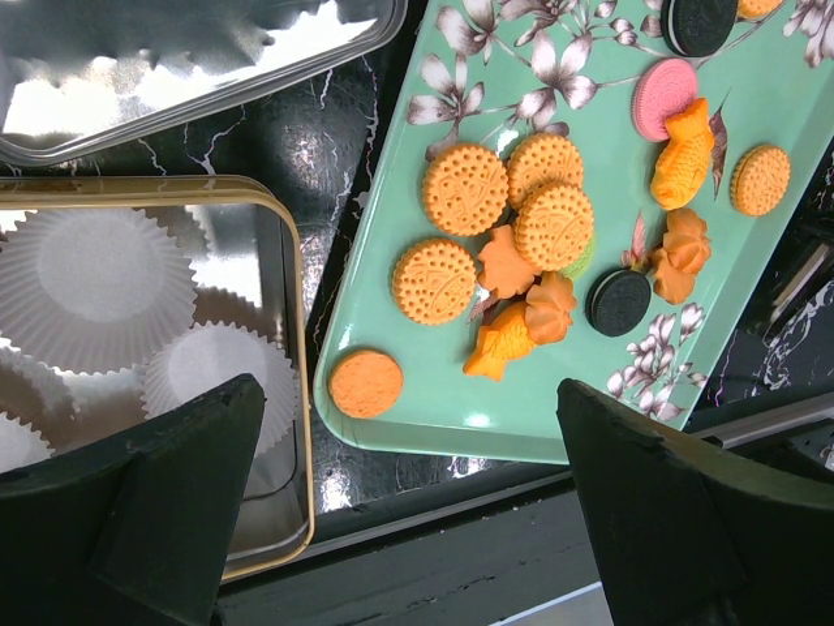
Before I do anything, I need to know how wide the pink cookie @ (667,88) is.
Just about 4.6 centimeters.
What is the depth value of the tray @ (447,411)?
The camera is 32.7 centimeters from the tray @ (447,411).
How far does the camera sit from the pink cookie @ (667,88)?
29.2 centimeters from the camera.
